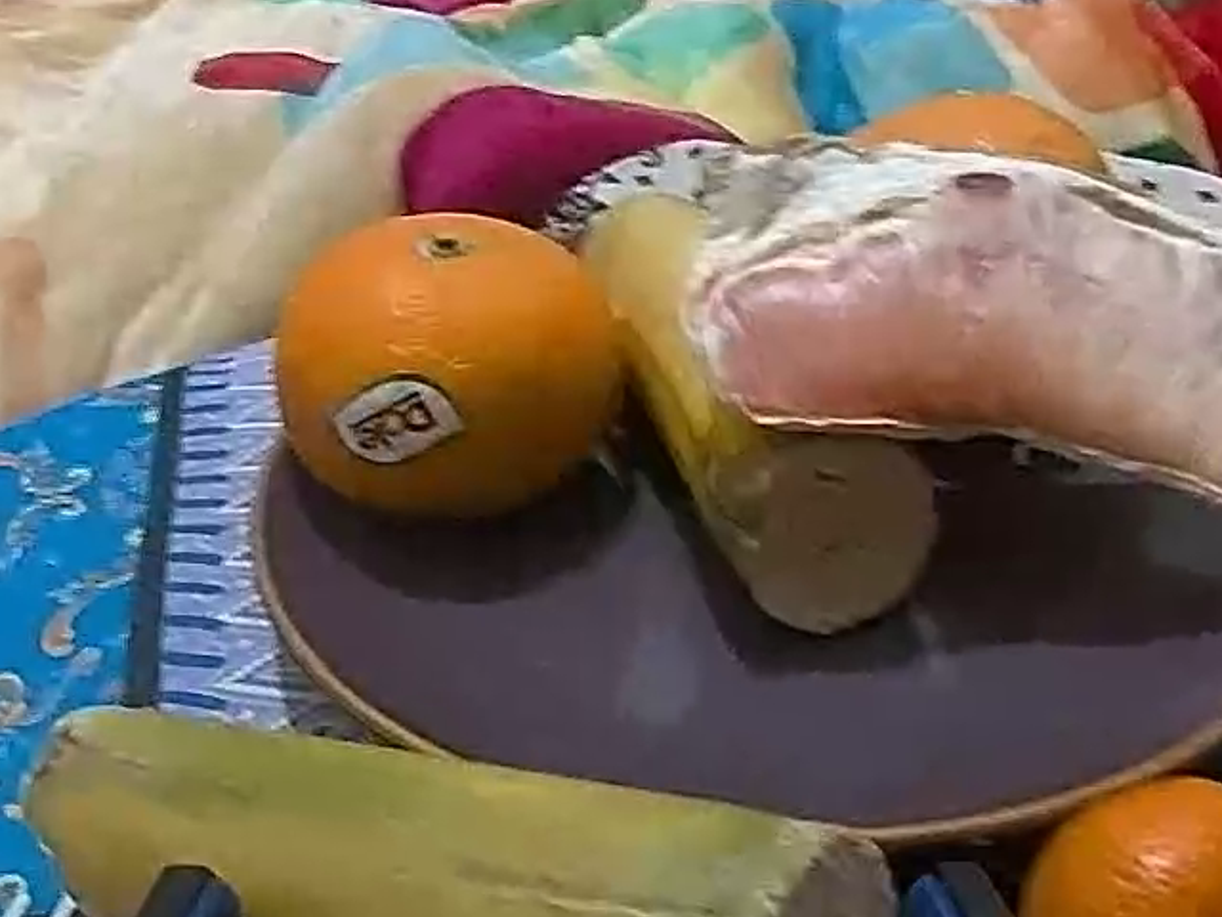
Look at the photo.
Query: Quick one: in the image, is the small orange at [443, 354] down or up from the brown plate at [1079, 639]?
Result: up
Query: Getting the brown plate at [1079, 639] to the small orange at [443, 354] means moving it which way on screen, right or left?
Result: left
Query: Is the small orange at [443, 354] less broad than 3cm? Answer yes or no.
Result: No
